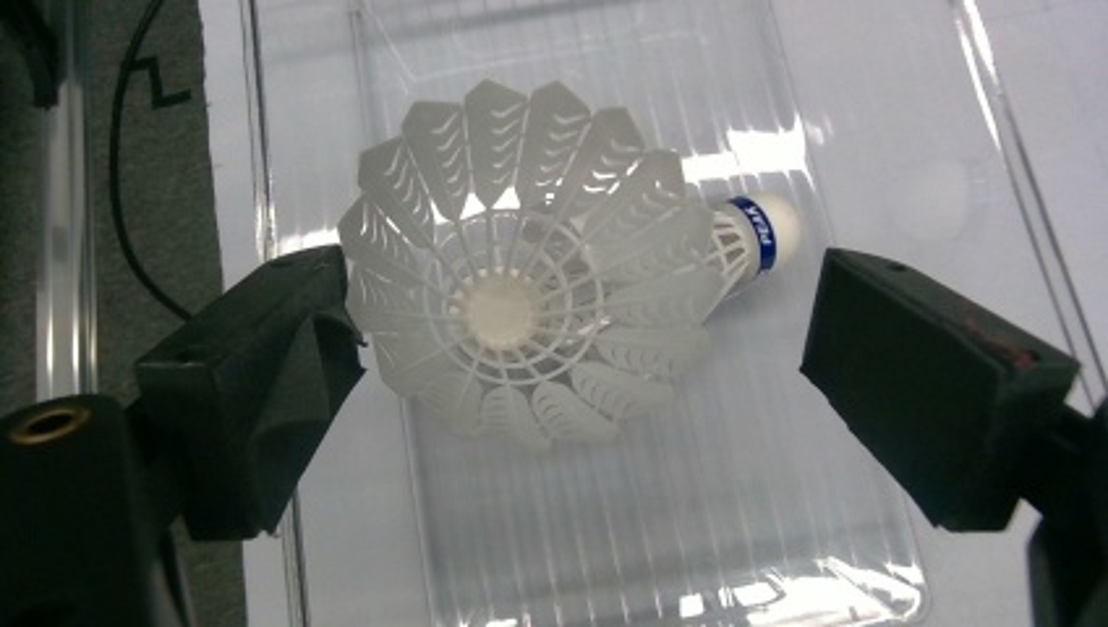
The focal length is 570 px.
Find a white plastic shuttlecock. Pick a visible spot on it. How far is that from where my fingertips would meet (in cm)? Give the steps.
Where the fingertips would meet: pixel (580, 289), depth ≈ 10.8 cm
White plastic shuttlecock: pixel (518, 348), depth ≈ 10.8 cm
Forward = object depth − fingertip depth = 10.8 − 10.8 = 0.0 cm
Right of the fingertips ≈ -1.2 cm
Down from the fingertips ≈ 1.1 cm
Straight-line distance = √(forward² + right² + down²) = √(0.0² + (-1.2)² + 1.1²) = 1.6 cm
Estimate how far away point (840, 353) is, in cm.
9.3
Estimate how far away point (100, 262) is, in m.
0.918
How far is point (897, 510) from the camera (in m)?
0.177
